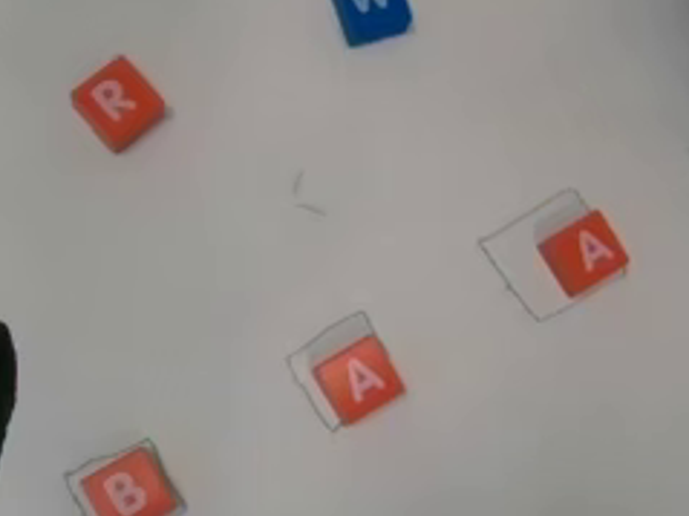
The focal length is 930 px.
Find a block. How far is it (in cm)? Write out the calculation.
Pixel: (119, 105)
Endpoints: (96, 76), (144, 133)
Size in the image = √((144 - 96)² + (133 - 76)²) = 75 px
Actual size ≈ 3.2 cm
Distance = focal length · actual size / size in the image = 930 · 3.2 / 75 = 39.7 cm
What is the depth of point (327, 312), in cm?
42.5
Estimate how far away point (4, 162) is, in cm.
41.3
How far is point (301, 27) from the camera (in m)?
0.440
